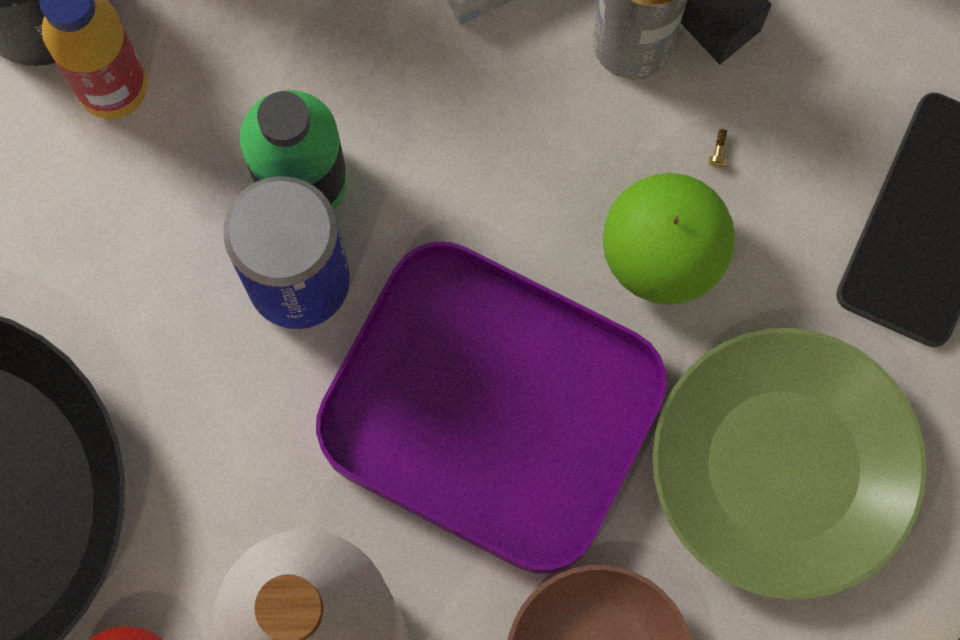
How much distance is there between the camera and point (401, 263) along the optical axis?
1167mm

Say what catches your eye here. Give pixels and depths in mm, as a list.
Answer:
- tray [491,406]: 1171 mm

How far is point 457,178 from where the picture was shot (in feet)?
3.96

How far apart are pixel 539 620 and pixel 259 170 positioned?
12.62 inches

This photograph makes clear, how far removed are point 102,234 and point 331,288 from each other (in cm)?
17.2

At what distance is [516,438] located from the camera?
3.829 feet

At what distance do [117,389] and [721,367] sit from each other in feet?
1.25

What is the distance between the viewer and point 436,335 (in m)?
1.18

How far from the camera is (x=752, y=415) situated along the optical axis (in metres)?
1.17

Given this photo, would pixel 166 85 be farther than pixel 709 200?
Yes

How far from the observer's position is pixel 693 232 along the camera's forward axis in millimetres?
1123

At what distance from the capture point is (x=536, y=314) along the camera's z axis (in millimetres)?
1185

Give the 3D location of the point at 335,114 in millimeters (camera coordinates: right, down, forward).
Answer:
(-94, -134, 1217)

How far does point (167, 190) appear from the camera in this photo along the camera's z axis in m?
1.21

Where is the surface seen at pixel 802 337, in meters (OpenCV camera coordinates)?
(0.201, 0.011, 1.163)

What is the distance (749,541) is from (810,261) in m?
0.19
